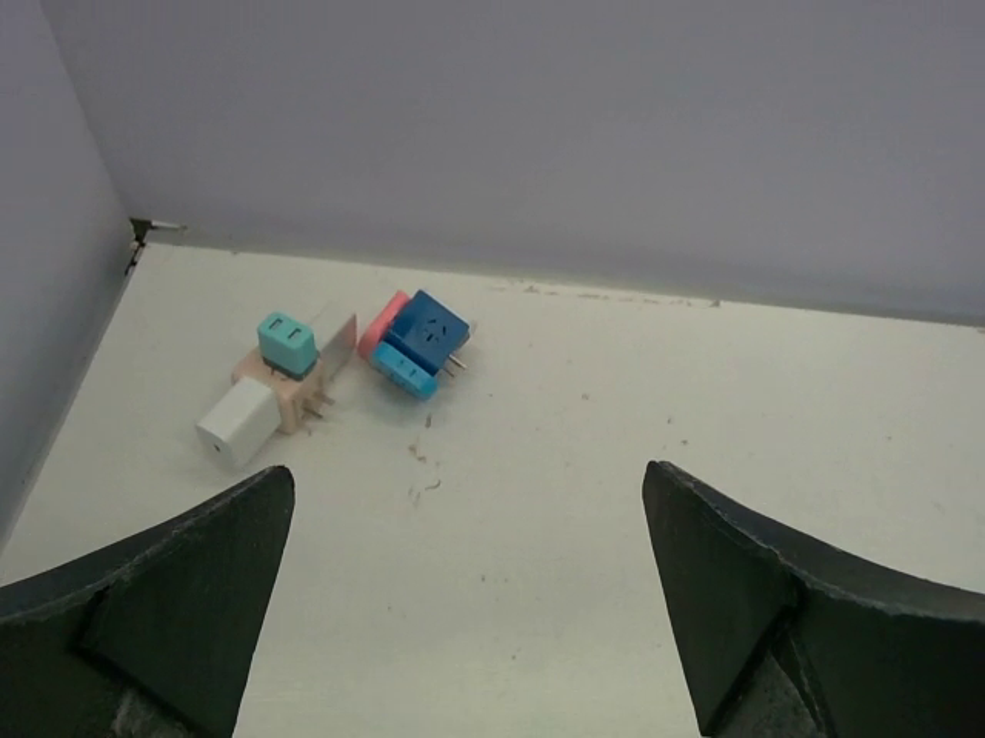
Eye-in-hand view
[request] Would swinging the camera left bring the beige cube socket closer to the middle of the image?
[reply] Yes.
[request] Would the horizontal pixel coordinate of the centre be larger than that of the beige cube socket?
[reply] Yes.
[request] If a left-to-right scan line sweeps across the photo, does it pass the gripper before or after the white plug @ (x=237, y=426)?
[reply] After.
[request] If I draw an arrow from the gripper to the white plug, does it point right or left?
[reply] Left.
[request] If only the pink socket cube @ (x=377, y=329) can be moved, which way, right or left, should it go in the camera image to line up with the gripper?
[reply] Right.
